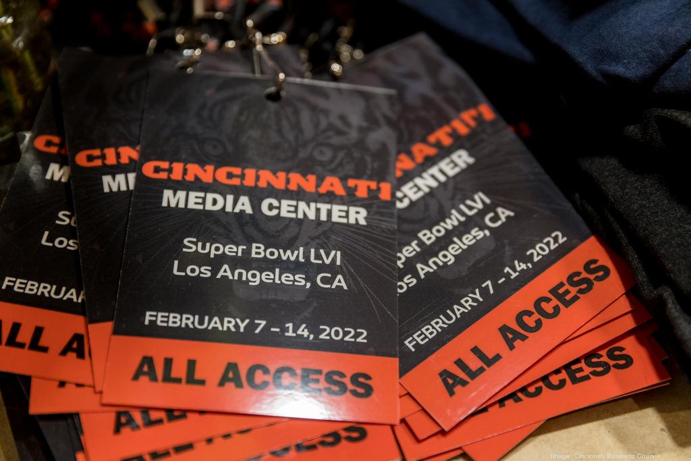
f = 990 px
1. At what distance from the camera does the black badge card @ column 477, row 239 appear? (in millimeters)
roughly 346 millimeters
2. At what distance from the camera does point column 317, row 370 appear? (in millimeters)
roughly 313 millimeters
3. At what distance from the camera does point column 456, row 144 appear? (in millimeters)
roughly 369 millimeters
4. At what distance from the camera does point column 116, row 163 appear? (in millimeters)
roughly 342 millimeters
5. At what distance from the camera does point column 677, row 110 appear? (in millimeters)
roughly 323 millimeters
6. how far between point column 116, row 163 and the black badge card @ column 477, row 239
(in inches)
roughly 5.0 inches
